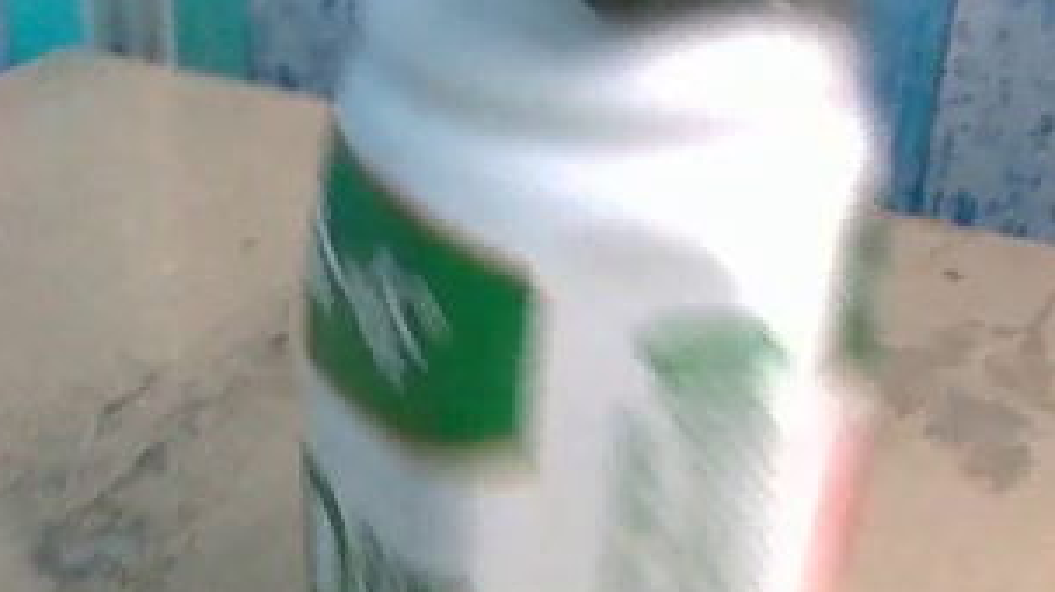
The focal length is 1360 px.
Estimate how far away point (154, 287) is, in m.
0.531
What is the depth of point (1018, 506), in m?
0.453
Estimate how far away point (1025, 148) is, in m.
0.695
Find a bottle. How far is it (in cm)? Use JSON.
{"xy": [593, 280], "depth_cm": 12.1}
